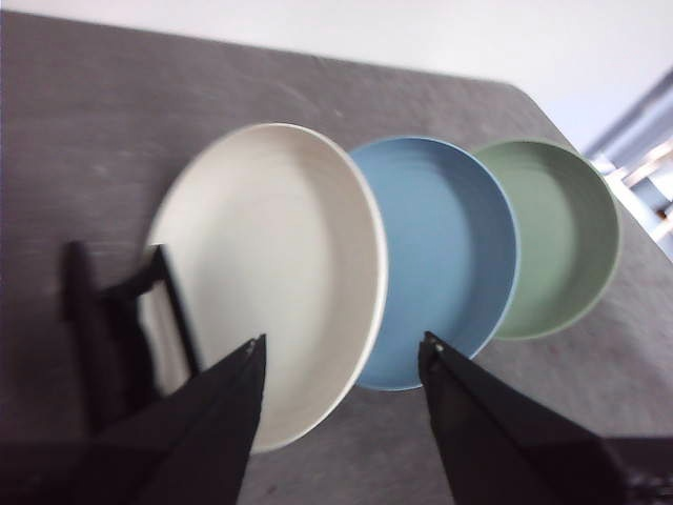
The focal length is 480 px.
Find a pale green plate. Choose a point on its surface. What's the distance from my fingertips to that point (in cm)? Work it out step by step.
Where the fingertips would meet: at (344, 349), depth ≈ 13.3 cm
Pale green plate: at (559, 197), depth ≈ 46.5 cm
Forward = object depth - fingertip depth = 46.5 - 13.3 = 33.2 cm
Right of the fingertips ≈ 20.8 cm
Down from the fingertips ≈ -8.1 cm
Total distance = √(forward² + right² + down²) = √(33.2² + 20.8² + (-8.1)²) = 40.0 cm
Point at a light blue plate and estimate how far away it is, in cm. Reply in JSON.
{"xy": [449, 225], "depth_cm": 37.7}
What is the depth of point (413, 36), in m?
0.790
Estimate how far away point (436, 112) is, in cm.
79.9
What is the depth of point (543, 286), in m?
0.458
